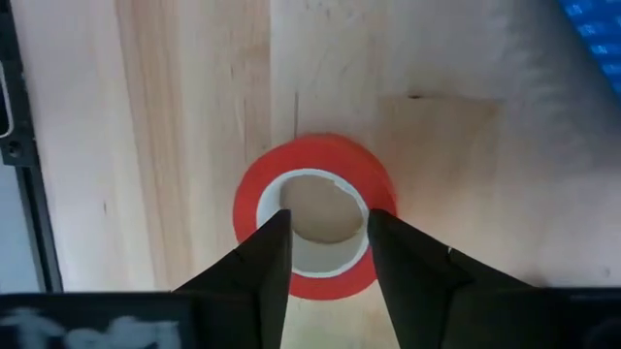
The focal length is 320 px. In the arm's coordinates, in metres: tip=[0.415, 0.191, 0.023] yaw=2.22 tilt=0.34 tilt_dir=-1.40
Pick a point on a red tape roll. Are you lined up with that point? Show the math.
Red tape roll: at (328, 153)
Going straight down, the gripper lands at: (350, 211)
Error right in the picture ≈ -0.005 m
Error up in the picture ≈ 0.024 m
Picture right, in the arm's axes = (cos(yaw), sin(yaw)) = (cos(2.22), sin(2.22)) = (-0.605, 0.797)
Picture up, in the arm's axes = (-sin(yaw), cos(yaw)) = (-0.797, -0.605)
Move = error right * picture right + error up * picture up = -0.005 * (-0.605, 0.797) + 0.024 * (-0.797, -0.605) = (-0.016, -0.019) m
Target = tip + move = (0.415, 0.191) + (-0.016, -0.019) = (0.399, 0.172) m
Length of the move = sqrt((-0.016)^2 + (-0.019)^2) = 0.025 m
Lined up (within 0.02 m)? 0.025 >= 0.02, so no
